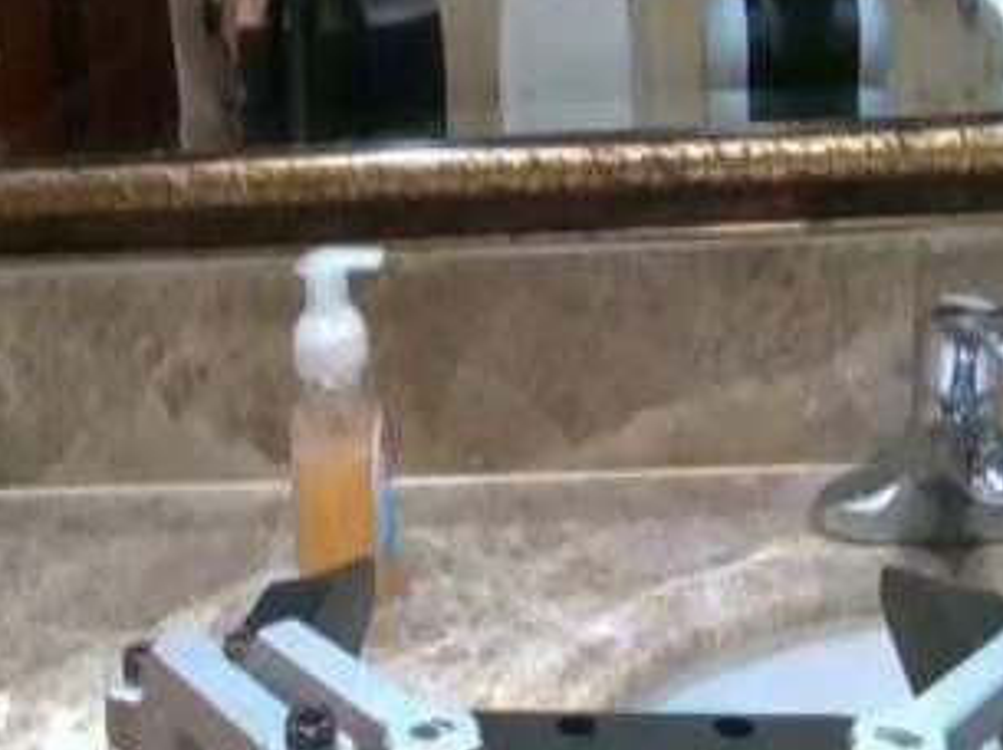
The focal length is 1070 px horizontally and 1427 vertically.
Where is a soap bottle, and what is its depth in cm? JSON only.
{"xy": [340, 425], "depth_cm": 50.2}
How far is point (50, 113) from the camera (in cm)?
165.4
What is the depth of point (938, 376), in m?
0.498
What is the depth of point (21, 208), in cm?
57.8
